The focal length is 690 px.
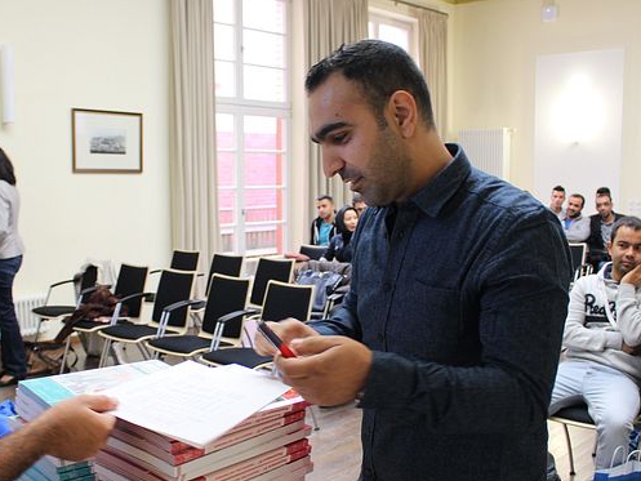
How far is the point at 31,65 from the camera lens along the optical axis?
20.1ft

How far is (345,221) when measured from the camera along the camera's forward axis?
6716 millimetres

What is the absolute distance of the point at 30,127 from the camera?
6.13 metres

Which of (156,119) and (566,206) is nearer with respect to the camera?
(156,119)

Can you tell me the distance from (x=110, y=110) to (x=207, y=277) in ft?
6.50

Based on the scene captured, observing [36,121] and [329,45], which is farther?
[329,45]

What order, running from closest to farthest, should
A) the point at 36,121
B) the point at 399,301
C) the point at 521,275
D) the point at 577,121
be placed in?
the point at 521,275
the point at 399,301
the point at 36,121
the point at 577,121

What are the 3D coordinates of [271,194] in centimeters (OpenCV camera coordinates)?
(-63, -60, 877)

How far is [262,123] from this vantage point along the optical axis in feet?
28.0

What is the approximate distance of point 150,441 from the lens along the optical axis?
1180mm

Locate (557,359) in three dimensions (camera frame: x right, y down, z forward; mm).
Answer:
(378, 189, 1110)

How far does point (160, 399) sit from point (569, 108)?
32.8 ft

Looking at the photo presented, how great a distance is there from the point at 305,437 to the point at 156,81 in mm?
6312

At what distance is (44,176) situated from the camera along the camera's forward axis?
6.27 meters

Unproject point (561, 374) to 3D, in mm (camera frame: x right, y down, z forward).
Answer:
(1243, 691, 3595)

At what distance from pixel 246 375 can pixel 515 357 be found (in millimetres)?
560

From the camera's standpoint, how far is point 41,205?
6.27m

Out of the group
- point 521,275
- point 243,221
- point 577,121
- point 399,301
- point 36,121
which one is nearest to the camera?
point 521,275

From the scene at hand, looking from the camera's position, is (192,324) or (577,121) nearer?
(192,324)

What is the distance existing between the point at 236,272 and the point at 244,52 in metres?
3.42

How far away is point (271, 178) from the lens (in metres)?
8.75

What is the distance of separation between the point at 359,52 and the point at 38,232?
573cm

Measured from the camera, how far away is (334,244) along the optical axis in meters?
6.52
